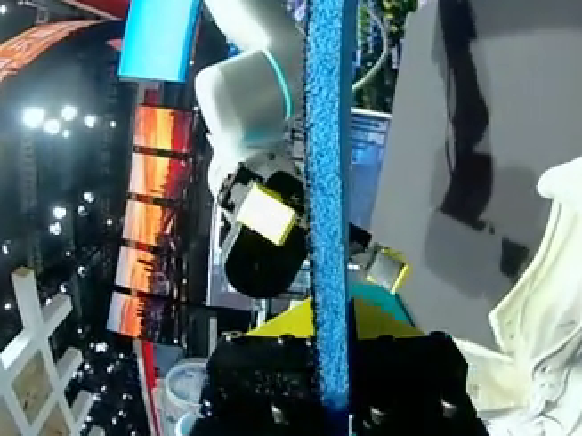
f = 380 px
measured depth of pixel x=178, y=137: 545.6 centimeters.
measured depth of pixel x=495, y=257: 40.4 centimeters.
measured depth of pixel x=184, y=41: 206.9 centimeters.
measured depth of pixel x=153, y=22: 202.0 centimeters.
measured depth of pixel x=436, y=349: 8.2 centimeters.
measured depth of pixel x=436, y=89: 62.4 centimeters.
